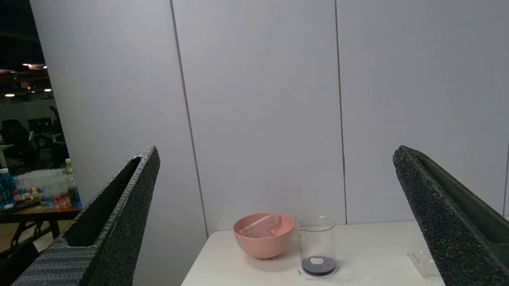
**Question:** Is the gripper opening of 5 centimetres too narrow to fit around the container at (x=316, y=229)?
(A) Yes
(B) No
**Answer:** (A)

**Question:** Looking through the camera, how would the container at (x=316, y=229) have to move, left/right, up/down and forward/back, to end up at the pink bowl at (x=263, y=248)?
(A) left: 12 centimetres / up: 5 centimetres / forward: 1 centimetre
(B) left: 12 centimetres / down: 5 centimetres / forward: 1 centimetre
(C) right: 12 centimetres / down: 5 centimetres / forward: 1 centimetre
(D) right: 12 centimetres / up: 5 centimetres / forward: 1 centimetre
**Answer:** (B)

